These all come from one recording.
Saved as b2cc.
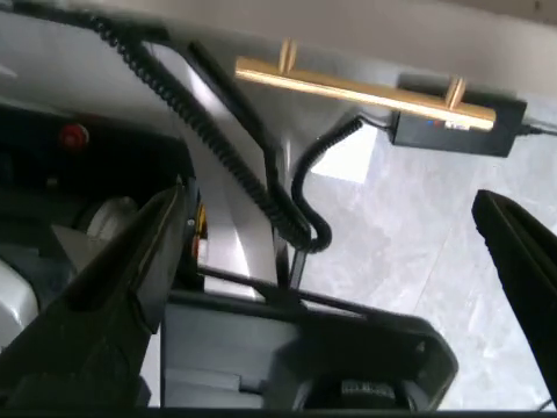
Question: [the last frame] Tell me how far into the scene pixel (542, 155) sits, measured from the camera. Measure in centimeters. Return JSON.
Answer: {"result_cm": 67.2}

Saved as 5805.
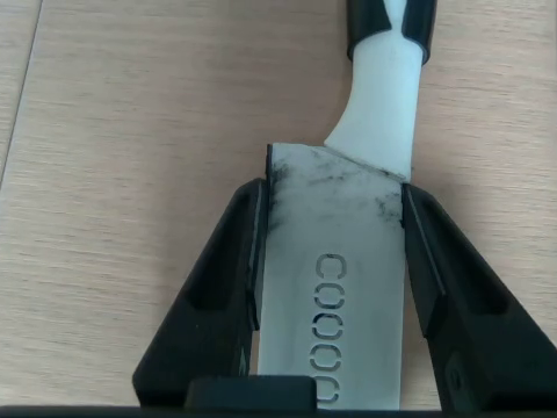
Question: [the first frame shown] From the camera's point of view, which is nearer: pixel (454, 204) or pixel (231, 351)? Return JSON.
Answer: {"result": "pixel (231, 351)"}

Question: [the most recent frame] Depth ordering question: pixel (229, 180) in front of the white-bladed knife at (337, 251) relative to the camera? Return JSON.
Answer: {"result": false}

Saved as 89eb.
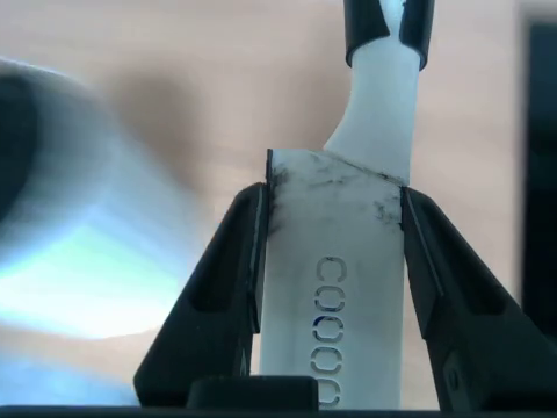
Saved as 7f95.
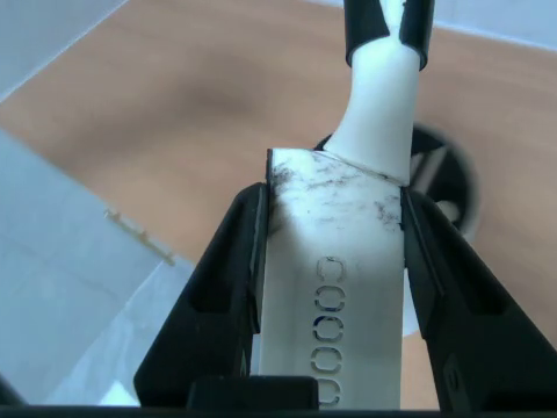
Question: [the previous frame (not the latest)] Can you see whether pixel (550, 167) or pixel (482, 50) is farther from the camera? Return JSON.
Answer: {"result": "pixel (482, 50)"}

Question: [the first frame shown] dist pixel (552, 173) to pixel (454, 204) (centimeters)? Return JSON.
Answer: {"result_cm": 19.0}

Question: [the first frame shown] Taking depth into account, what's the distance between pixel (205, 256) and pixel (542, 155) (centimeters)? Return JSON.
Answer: {"result_cm": 63.3}

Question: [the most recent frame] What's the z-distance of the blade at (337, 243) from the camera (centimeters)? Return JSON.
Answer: {"result_cm": 12.7}

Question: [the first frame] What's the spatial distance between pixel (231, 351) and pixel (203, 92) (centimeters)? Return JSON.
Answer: {"result_cm": 27.3}

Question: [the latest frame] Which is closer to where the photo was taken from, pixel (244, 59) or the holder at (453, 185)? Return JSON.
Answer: {"result": "holder at (453, 185)"}

